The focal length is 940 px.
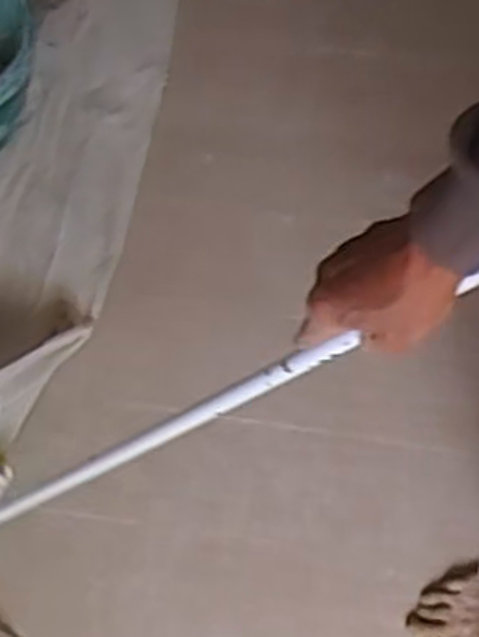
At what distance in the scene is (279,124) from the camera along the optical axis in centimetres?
134.2

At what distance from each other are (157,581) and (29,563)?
6.13 inches

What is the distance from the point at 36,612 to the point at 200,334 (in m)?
0.386

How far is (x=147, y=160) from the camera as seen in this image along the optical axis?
131.4 centimetres

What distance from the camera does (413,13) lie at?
1407mm

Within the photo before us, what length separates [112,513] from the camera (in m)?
1.162

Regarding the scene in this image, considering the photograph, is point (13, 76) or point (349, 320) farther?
point (13, 76)

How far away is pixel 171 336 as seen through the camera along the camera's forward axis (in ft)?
3.974

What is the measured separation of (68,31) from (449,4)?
0.577 metres

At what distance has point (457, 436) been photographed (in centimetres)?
120.0

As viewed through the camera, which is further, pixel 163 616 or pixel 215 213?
pixel 215 213

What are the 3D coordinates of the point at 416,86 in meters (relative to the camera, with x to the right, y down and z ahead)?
(0.264, -0.346, 1.375)

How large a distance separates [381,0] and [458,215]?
1.044 meters

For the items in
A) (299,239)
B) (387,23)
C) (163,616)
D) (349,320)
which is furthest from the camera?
(387,23)

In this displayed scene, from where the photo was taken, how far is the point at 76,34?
138.5 cm

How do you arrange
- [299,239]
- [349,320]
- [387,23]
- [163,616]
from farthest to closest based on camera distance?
1. [387,23]
2. [299,239]
3. [163,616]
4. [349,320]

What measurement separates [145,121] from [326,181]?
0.285 metres

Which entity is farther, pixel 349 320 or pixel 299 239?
pixel 299 239

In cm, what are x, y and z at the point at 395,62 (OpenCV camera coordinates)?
(23.4, -38.4, 138.1)

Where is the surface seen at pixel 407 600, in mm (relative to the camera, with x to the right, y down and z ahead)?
(198, 332, 1113)

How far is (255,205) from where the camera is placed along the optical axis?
128.2 centimetres

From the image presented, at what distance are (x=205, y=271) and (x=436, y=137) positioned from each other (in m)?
0.388

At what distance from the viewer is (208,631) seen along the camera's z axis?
111.7cm
